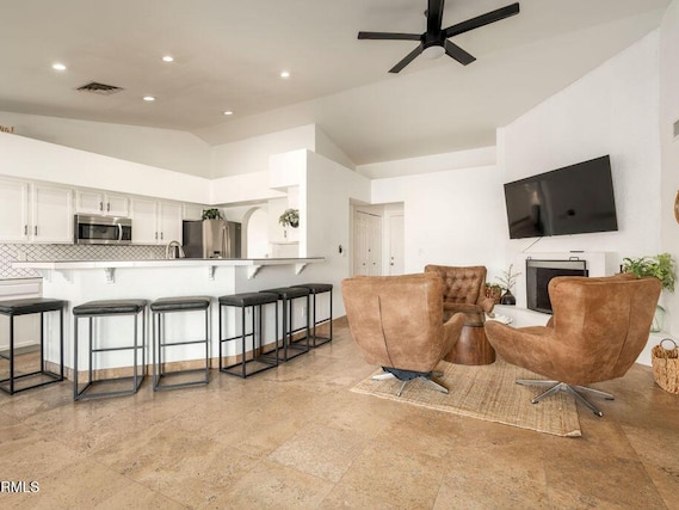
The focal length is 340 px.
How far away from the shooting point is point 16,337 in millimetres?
3993

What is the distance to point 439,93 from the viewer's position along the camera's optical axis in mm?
4853

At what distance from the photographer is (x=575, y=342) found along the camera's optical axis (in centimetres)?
231

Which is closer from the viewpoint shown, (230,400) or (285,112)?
(230,400)

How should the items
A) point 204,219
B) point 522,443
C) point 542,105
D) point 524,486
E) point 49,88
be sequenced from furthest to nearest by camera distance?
point 204,219 > point 542,105 > point 49,88 > point 522,443 > point 524,486

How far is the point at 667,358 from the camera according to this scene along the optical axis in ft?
9.59

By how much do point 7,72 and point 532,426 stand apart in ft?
18.8

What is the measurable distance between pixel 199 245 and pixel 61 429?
13.7 ft

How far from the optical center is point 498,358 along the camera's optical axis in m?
3.74

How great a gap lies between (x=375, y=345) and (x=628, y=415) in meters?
1.84

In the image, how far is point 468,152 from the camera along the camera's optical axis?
6597 mm

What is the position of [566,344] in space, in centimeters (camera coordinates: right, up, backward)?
(153, -60, -235)

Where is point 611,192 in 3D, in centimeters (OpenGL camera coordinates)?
(298, 68, -383)

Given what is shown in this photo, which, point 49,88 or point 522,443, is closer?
point 522,443

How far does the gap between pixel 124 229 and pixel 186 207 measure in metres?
1.22

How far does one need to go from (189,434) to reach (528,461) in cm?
203

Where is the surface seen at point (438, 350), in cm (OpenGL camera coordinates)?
(76, -73, -266)

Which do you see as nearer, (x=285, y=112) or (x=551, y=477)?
(x=551, y=477)

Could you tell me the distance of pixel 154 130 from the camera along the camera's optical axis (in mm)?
6136

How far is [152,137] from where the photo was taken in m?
6.11

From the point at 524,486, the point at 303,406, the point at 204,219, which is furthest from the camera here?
the point at 204,219

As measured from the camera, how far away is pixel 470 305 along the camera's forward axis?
15.5 ft

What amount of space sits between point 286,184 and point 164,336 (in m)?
2.72
